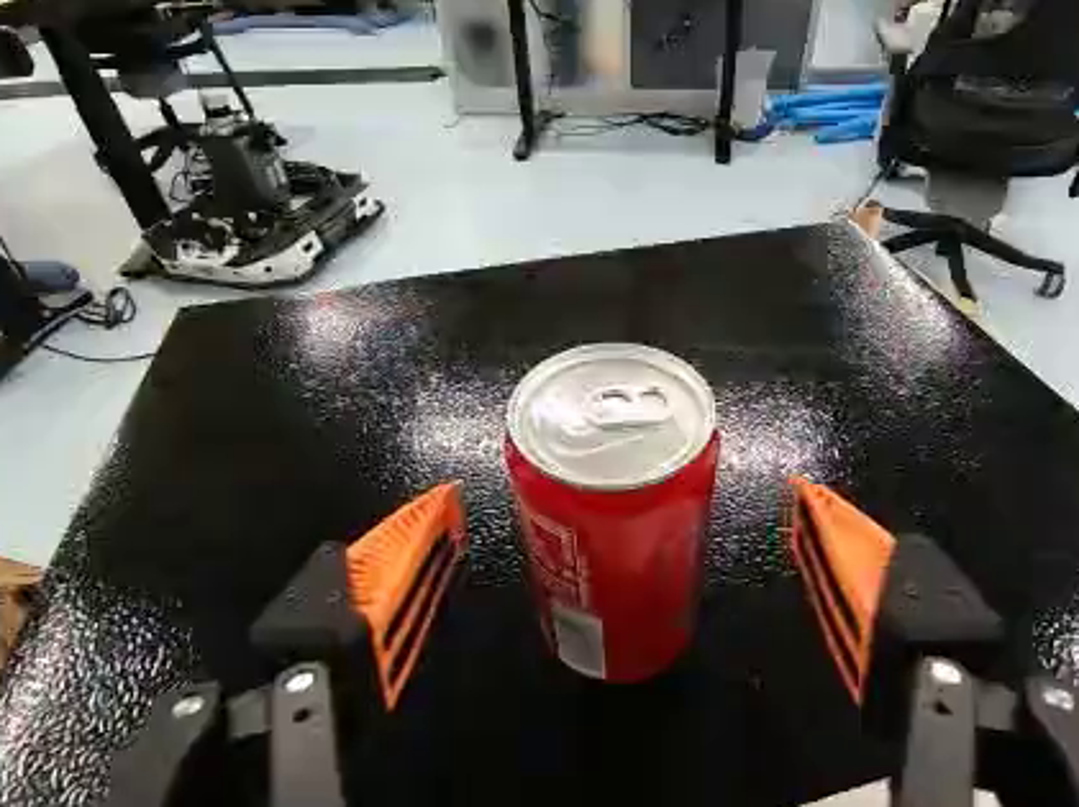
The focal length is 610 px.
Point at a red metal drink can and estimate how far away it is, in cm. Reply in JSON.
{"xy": [652, 544], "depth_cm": 15.7}
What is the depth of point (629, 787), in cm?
18.3
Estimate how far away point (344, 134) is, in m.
2.83
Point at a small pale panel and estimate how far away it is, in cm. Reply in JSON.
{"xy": [580, 639], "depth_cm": 18.6}
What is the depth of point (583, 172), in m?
2.48
